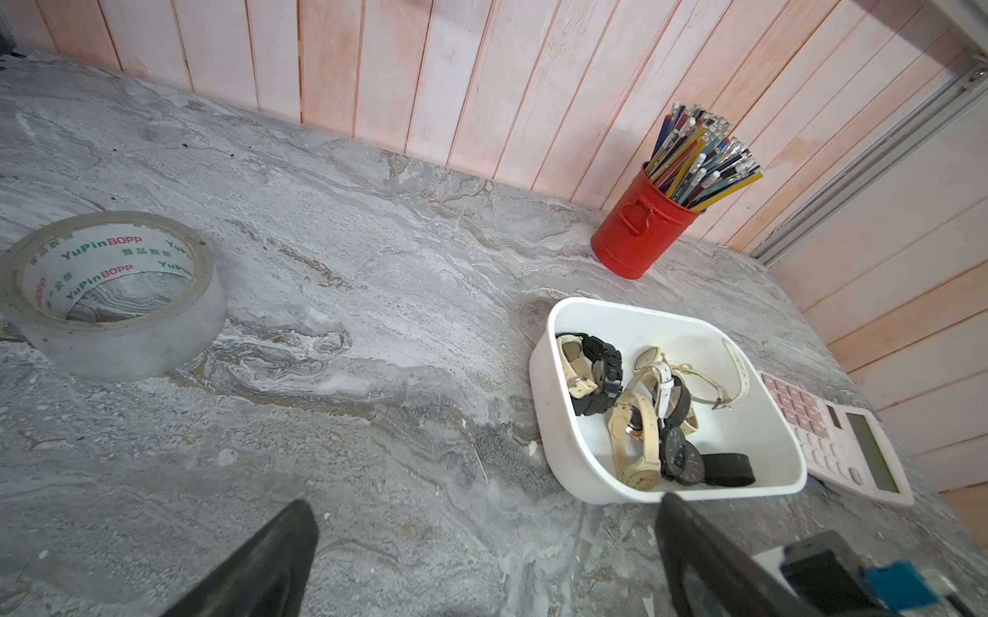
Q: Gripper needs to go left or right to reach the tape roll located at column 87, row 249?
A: Going by the photo, left.
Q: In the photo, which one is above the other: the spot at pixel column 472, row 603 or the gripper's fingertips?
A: In the photo, the gripper's fingertips are above the spot at pixel column 472, row 603.
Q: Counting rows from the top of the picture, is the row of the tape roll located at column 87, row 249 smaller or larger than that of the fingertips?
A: The row number is smaller for the tape roll located at column 87, row 249.
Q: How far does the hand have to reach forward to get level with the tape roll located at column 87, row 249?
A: 6.2 inches more.
